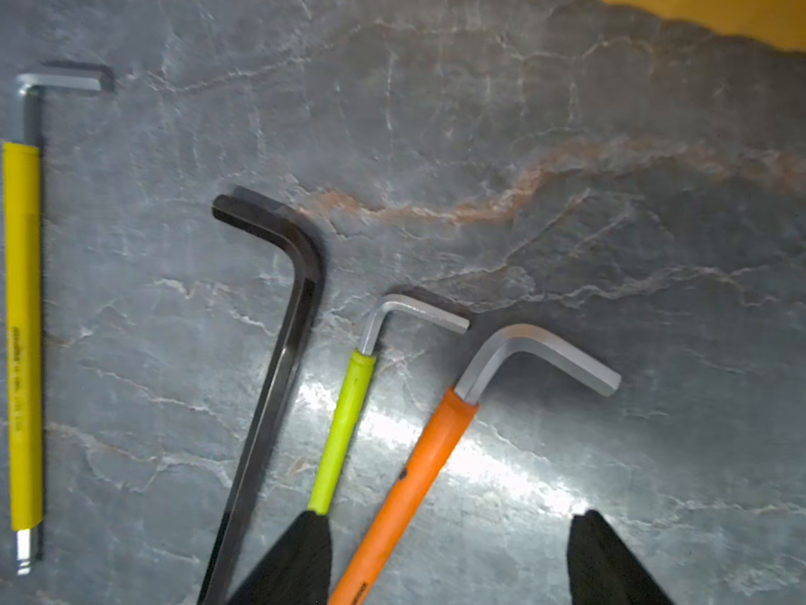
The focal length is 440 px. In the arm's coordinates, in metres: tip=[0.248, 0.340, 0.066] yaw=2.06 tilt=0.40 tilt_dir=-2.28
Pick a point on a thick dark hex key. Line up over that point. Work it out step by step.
Thick dark hex key: at (244, 210)
Where the gripper would land: (467, 441)
Error right in the picture ≈ -0.073 m
Error up in the picture ≈ 0.072 m
Picture right, in the arm's axes = (cos(yaw), sin(yaw)) = (cos(2.06), sin(2.06)) = (-0.470, 0.883)
Picture up, in the arm's axes = (-sin(yaw), cos(yaw)) = (-0.883, -0.470)
Move = error right × picture right + error up × picture up = -0.073 × (-0.470, 0.883) + 0.072 × (-0.883, -0.470) = (-0.029, -0.098) m
New position = tip + move = (0.248, 0.340) + (-0.029, -0.098) = (0.219, 0.242) m
Distance to move = √((-0.029)² + (-0.098)²) = 0.102 m
Lined up already (within 0.02 m)? 0.102 ≥ 0.02, so no
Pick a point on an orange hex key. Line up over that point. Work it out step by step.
Orange hex key: at (513, 340)
Where the gripper would land: (467, 441)
Error right in the picture ≈ 0.015 m
Error up in the picture ≈ 0.035 m
Picture right, in the arm's axes = (cos(yaw), sin(yaw)) = (cos(2.06), sin(2.06)) = (-0.470, 0.883)
Picture up, in the arm's axes = (-sin(yaw), cos(yaw)) = (-0.883, -0.470)
Move = error right × picture right + error up × picture up = 0.015 × (-0.470, 0.883) + 0.035 × (-0.883, -0.470) = (-0.038, -0.003) m
New position = tip + move = (0.248, 0.340) + (-0.038, -0.003) = (0.210, 0.337) m
Distance to move = √((-0.038)² + (-0.003)²) = 0.038 m
Lined up already (within 0.02 m)? 0.038 ≥ 0.02, so no
